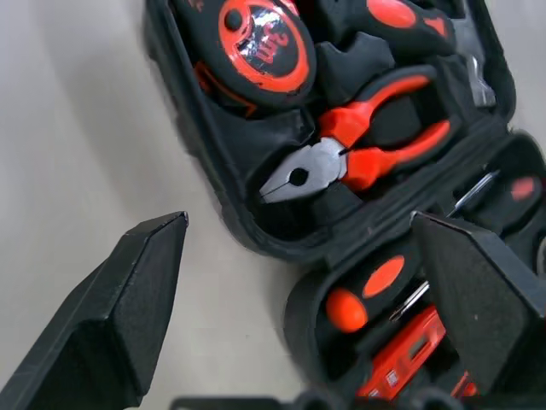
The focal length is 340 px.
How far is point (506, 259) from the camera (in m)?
0.070
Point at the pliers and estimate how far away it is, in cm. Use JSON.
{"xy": [308, 171], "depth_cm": 15.6}
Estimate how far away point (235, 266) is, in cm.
14.8
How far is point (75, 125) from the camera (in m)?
0.123
